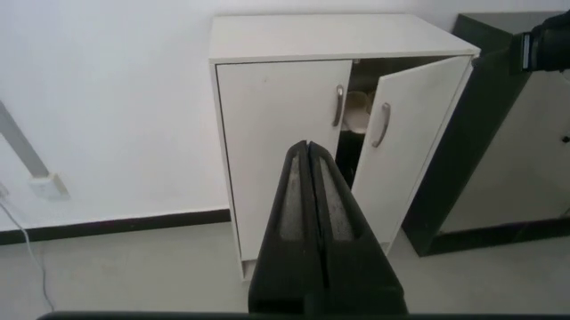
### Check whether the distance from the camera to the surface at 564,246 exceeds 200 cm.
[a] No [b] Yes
[a] No

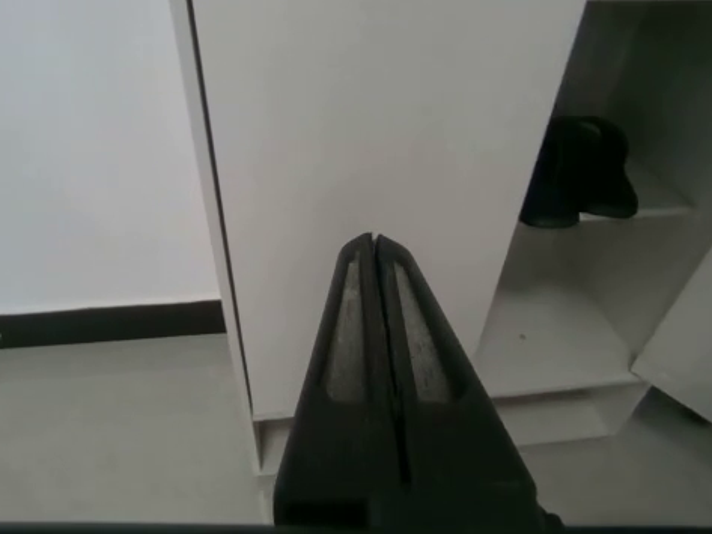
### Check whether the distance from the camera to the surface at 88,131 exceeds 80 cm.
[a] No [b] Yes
[a] No

